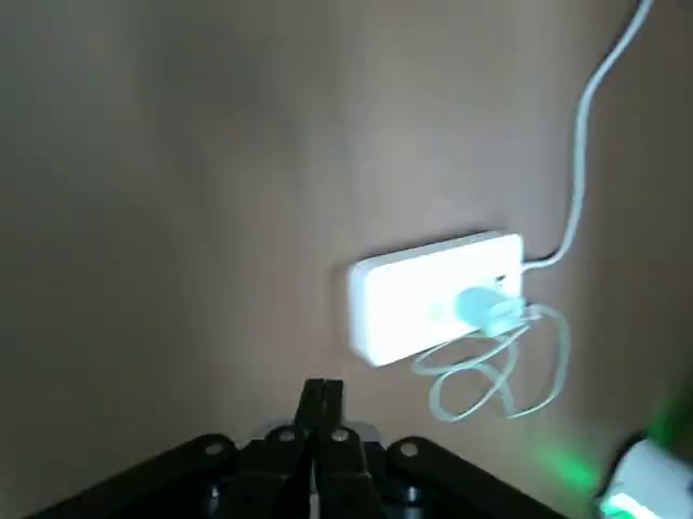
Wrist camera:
Query: ok so the surface at <500, 198> and the surface at <457, 70>, which one is further away from the camera in this shot
Format: JSON
Result: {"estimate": "surface at <500, 198>"}
Query: Find a teal charger. Give the pixel, then the depth in cm. Format: JSON
Result: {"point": [484, 307], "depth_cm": 36}
